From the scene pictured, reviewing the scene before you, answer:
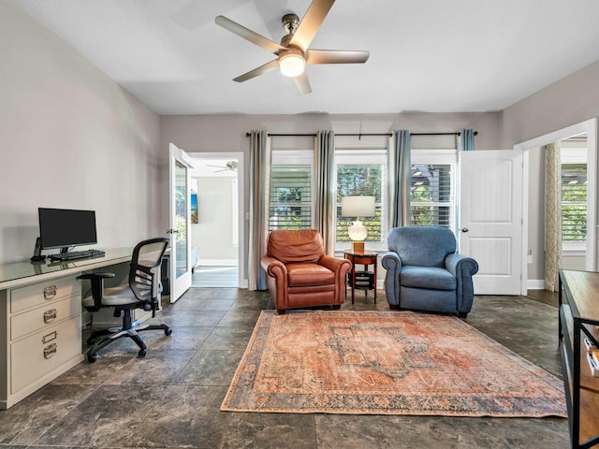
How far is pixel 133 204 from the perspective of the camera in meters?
3.55

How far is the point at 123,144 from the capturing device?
3346 mm

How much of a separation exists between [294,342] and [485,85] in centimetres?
365

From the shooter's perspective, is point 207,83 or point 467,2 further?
point 207,83

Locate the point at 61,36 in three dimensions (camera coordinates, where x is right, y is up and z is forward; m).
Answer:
(-2.11, 1.66, 2.42)

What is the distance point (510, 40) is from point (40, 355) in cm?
439

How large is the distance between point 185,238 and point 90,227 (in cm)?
154

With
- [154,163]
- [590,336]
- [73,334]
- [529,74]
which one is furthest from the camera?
[154,163]

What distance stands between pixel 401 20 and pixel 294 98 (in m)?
1.69

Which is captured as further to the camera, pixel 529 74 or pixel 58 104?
pixel 529 74

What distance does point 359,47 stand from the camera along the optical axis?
2582 mm

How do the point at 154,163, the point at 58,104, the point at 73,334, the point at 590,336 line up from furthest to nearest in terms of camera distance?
the point at 154,163, the point at 58,104, the point at 73,334, the point at 590,336

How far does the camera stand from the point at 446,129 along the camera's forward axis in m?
4.16

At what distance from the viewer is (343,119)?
13.7 feet

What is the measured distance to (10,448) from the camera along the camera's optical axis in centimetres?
129

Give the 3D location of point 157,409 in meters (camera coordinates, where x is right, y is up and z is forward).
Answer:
(-0.80, -1.05, 1.55)

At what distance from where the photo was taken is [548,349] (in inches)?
88.6

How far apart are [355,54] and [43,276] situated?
2613 millimetres

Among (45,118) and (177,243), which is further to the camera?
(177,243)

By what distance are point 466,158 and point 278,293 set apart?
3197 mm

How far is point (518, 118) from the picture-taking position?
150 inches

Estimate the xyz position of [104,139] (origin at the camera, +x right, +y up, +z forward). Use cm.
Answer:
(-215, 93, 302)

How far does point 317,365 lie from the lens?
78.2 inches
